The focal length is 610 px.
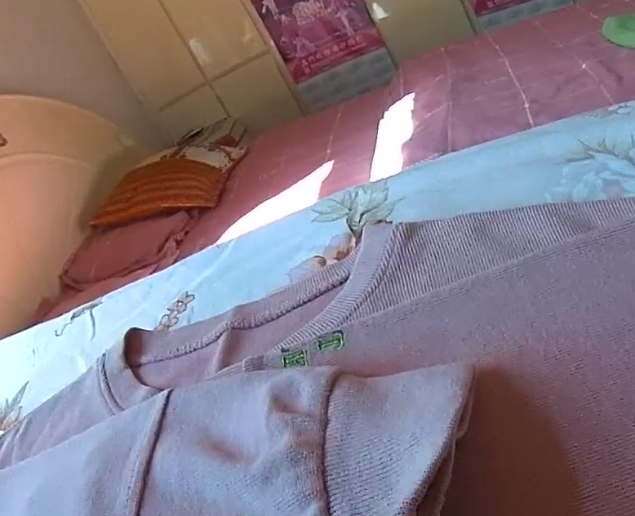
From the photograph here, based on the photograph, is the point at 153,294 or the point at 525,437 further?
the point at 153,294

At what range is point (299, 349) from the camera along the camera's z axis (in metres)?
0.270

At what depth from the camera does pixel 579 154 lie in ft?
1.040

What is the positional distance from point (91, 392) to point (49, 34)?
211.2 cm

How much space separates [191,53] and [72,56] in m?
0.484

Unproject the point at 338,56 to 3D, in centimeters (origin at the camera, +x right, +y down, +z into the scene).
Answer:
(6.1, -80.3, 235.1)

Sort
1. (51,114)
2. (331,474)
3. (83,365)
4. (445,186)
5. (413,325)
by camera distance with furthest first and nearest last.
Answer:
(51,114) → (83,365) → (445,186) → (413,325) → (331,474)

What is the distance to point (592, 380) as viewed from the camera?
0.607ft

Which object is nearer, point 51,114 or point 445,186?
point 445,186

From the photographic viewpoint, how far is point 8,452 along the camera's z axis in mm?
362

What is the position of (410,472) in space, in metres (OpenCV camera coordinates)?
(0.024, 0.057, 0.155)

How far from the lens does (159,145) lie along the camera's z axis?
2481 millimetres

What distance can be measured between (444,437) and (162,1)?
8.072ft

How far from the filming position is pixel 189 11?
7.524 feet

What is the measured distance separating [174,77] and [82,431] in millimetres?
2315

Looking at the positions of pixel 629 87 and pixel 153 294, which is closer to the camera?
pixel 153 294

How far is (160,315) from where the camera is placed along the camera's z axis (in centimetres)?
40.4

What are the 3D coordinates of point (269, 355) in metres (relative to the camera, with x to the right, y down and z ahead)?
(-0.022, 0.043, 0.273)

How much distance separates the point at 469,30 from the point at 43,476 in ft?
7.538

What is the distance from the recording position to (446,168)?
0.370m

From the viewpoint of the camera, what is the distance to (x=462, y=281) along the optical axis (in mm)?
263

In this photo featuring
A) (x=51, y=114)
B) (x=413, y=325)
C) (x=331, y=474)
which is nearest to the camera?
(x=331, y=474)

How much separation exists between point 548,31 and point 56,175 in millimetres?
1462
